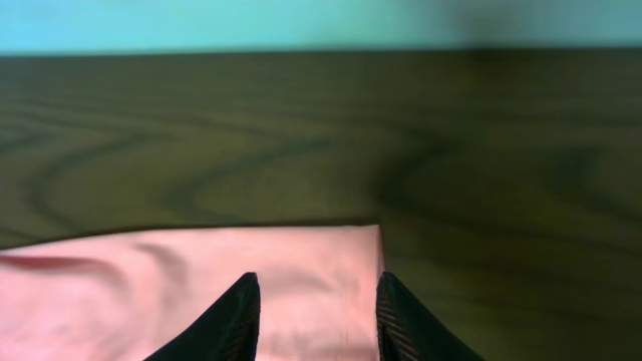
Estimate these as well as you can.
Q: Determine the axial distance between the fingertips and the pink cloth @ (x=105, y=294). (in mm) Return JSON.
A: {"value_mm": 76}
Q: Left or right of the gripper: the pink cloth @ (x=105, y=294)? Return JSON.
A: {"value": "left"}
